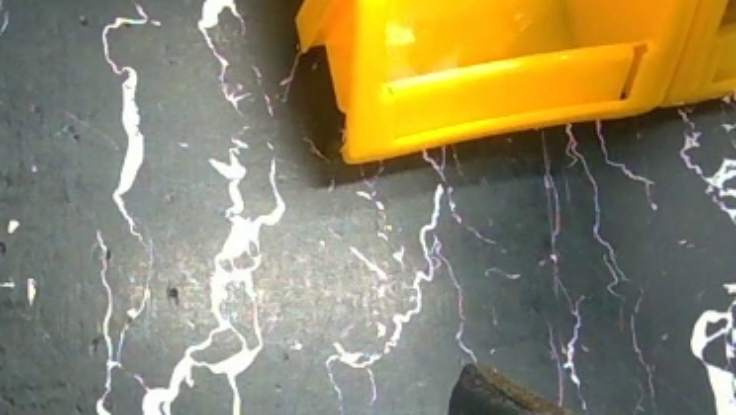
farther object (the surface at (x=562, y=240) | the surface at (x=18, y=253)) ... surface at (x=562, y=240)
the surface at (x=97, y=338) distance from viewpoint (inches) ... 11.5
farther from viewpoint the surface at (x=6, y=315) vs the surface at (x=535, y=246) ... surface at (x=535, y=246)
the surface at (x=111, y=54) depth (inches) ... 12.4
measured depth of the surface at (x=125, y=180) (inches) ... 12.1
3D distance between the surface at (x=535, y=246) and the surface at (x=97, y=338) (inches) ... 6.7
